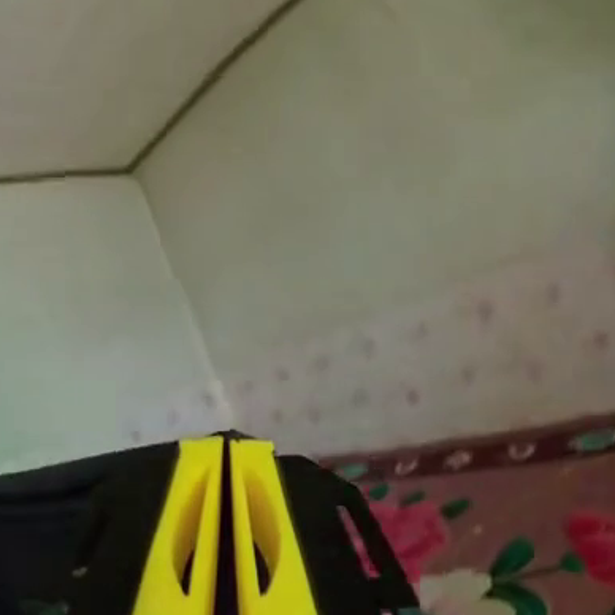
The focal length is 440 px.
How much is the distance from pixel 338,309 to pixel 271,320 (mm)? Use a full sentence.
Measured in 3D, the distance from pixel 338,309 to pixel 271,320 is 459 millimeters.
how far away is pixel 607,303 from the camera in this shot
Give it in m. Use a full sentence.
The camera is separated from pixel 607,303 by 1.56 meters.
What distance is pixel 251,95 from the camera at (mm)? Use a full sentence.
The depth of pixel 251,95 is 2422 millimeters.
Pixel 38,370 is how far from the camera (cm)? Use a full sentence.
The z-distance from the camera to pixel 38,370 is 212 centimeters.
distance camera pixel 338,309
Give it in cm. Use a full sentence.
The distance between the lens and pixel 338,309 is 231 centimeters.
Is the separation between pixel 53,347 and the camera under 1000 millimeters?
no
